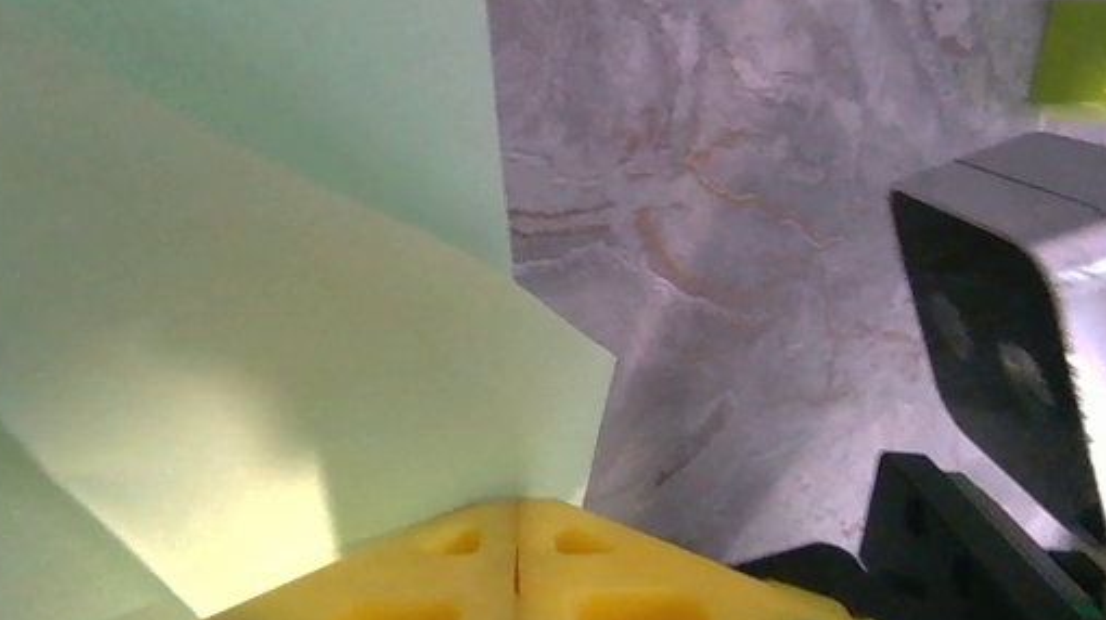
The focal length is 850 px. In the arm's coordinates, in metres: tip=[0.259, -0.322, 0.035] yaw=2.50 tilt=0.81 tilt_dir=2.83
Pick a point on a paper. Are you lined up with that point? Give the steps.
Paper: at (157, 198)
Going straight down, the gripper lands at: (401, 483)
Gap right in the picture ≈ -0.029 m
Gap up in the picture ≈ 0.041 m
Picture right, in the arm's axes = (cos(yaw), sin(yaw)) = (cos(2.50), sin(2.50)) = (-0.801, 0.598)
Picture up, in the arm's axes = (-sin(yaw), cos(yaw)) = (-0.598, -0.801)
Move = gap right × picture right + gap up × picture up = -0.029 × (-0.801, 0.598) + 0.041 × (-0.598, -0.801) = (-0.001, -0.050) m
Goal = tip + move = (0.259, -0.322) + (-0.001, -0.050) = (0.258, -0.372) m
Length of the move = √((-0.001)² + (-0.050)²) = 0.050 m
Lined up (within 0.02 m)? 0.050 ≥ 0.02, so no
